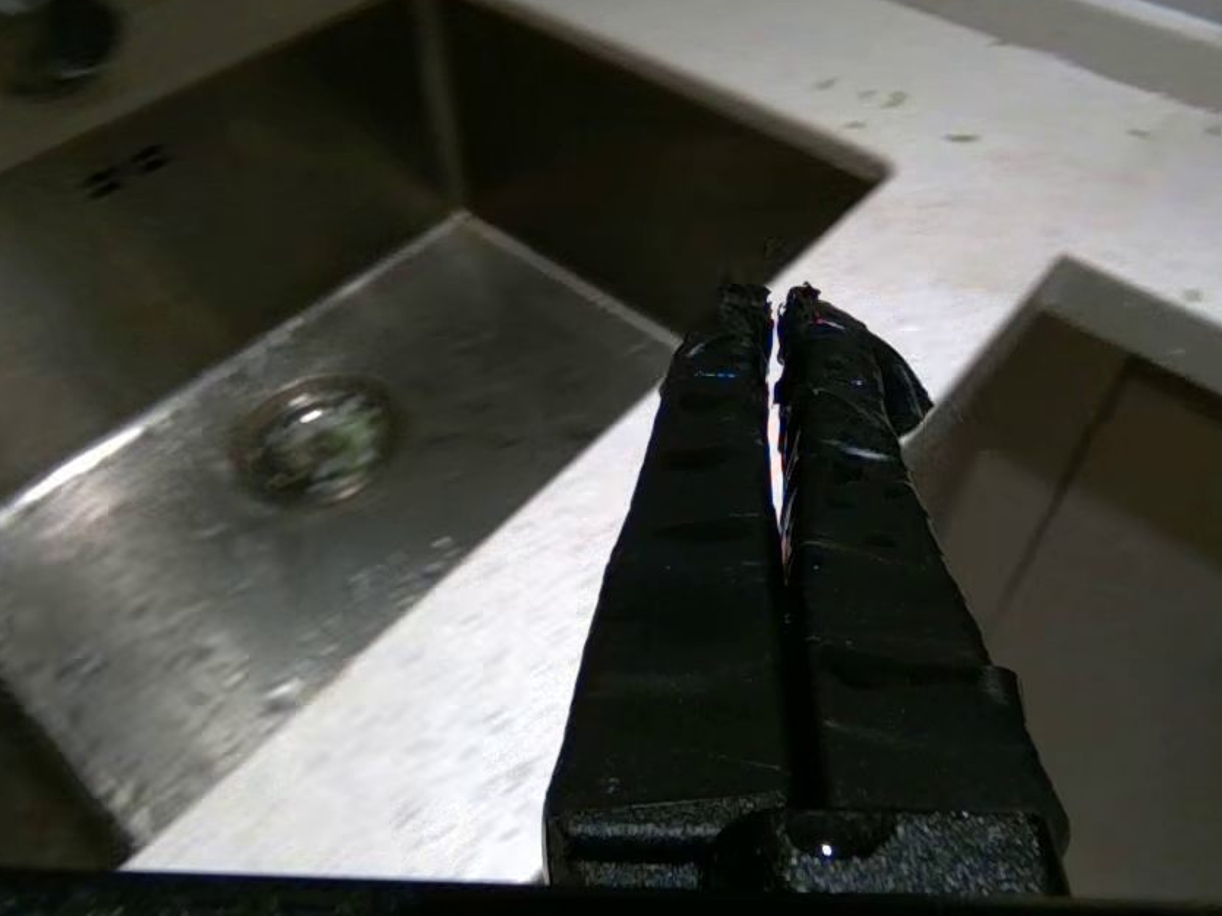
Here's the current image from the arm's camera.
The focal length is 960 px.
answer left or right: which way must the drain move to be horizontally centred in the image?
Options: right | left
right
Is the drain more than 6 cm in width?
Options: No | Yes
Yes
